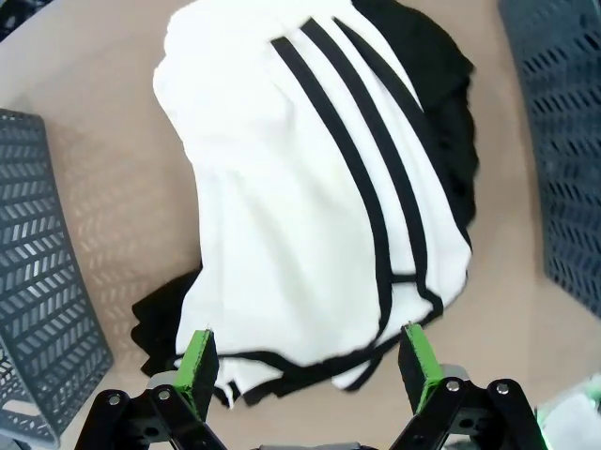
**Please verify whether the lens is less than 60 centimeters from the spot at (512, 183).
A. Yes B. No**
A.

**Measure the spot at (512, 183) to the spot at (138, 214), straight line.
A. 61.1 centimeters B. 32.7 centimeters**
B.

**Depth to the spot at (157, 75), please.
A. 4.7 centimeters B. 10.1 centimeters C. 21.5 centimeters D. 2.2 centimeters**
C.

